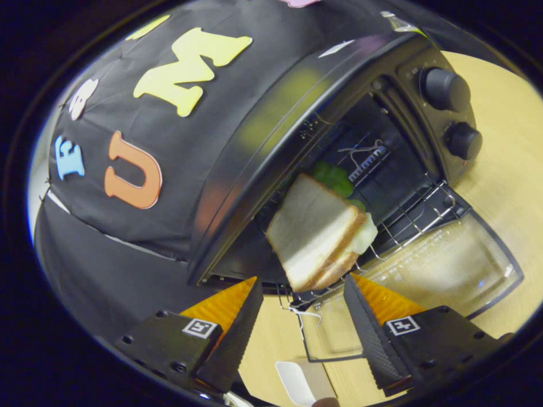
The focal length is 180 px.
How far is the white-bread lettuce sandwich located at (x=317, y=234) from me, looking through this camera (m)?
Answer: I'd say 0.160 metres.
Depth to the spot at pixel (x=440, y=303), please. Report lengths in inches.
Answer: About 3.7 inches.
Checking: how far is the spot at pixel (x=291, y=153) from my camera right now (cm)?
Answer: Around 8.7 centimetres.
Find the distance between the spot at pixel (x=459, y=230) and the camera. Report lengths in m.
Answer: About 0.112 metres from the camera.
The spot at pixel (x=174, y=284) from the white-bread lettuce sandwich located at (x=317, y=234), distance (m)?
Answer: Just about 0.888 metres.
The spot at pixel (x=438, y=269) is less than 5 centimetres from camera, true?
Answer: no
